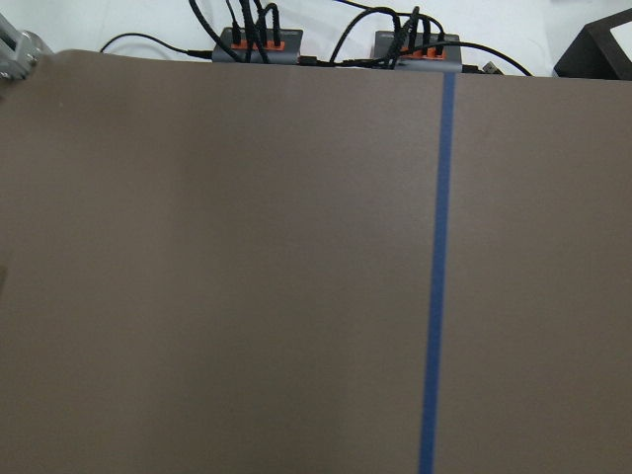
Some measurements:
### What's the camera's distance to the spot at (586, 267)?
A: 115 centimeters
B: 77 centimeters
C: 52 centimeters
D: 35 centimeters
D: 35 centimeters

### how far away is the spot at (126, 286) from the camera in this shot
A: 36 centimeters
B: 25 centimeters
A: 36 centimeters

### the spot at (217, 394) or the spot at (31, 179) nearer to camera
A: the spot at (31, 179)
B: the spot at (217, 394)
B: the spot at (217, 394)

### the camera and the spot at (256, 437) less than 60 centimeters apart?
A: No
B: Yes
B: Yes

